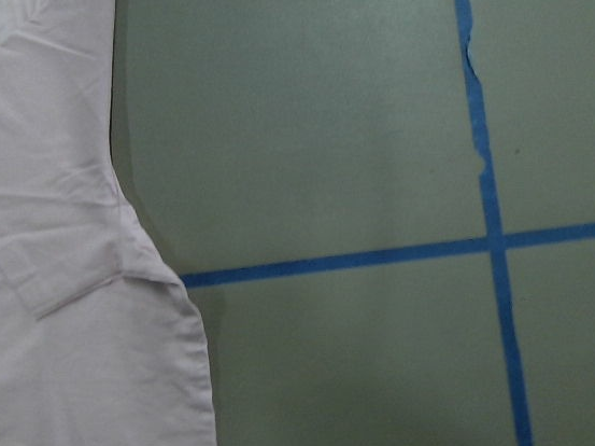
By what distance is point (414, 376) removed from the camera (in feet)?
1.059

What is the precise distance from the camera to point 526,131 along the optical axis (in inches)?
12.73

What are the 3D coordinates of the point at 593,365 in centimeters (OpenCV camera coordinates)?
(18.5, 9.0, 31.5)

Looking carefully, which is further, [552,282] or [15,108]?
[15,108]

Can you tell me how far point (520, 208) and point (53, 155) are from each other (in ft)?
1.038

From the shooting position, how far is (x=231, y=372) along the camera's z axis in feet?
1.089

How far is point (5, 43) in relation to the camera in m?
0.353

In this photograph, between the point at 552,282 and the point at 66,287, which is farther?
the point at 66,287

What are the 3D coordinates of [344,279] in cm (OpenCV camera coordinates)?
(3.1, 3.7, 32.9)

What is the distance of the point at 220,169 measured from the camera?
1.110 feet

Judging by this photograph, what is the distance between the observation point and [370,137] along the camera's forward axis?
331 millimetres

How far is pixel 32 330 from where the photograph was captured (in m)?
0.341

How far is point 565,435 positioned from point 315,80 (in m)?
0.278

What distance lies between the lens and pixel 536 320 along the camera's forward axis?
31.9 centimetres

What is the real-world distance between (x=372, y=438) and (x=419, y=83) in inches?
9.21

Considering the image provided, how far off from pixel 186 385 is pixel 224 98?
7.73 inches

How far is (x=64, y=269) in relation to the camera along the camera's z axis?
340 mm

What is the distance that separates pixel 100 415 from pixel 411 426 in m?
0.209

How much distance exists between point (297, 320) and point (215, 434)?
0.312 ft

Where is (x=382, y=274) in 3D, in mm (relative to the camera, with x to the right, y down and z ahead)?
(56, 34, 327)
